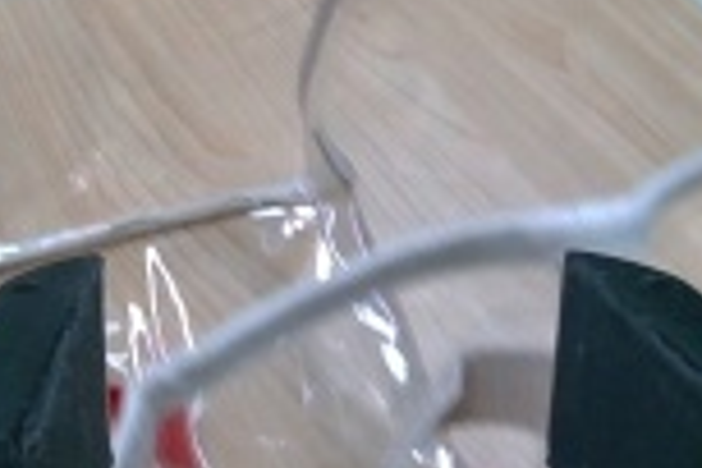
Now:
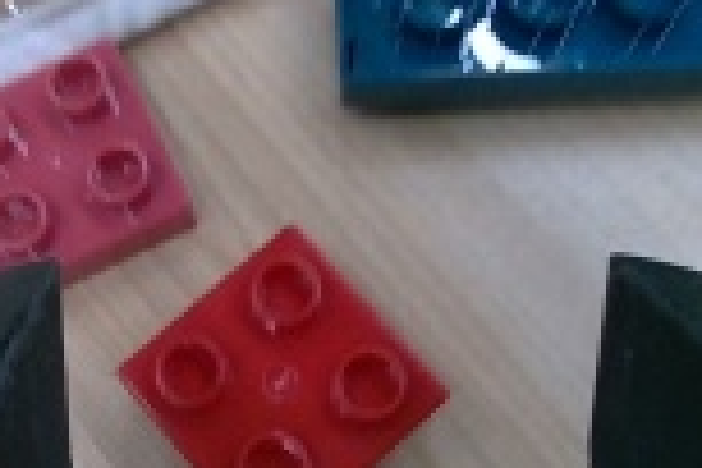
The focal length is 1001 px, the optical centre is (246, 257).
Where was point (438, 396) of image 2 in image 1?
out of view
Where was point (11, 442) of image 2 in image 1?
on the gripper
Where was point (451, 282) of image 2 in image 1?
out of view
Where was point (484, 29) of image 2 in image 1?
out of view
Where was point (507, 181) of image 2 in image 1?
out of view
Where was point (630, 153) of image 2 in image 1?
out of view
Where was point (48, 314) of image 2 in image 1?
on the gripper
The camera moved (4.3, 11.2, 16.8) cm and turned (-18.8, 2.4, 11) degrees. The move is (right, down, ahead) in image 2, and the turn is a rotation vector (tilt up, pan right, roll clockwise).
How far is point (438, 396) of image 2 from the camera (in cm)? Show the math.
Same point in image 1: out of view, so can't triangulate
Depth ≈ 12.7 cm
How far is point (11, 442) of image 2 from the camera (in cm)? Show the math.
Same point in image 1: it moves with the camera, so can't triangulate
Depth ≈ 8.1 cm
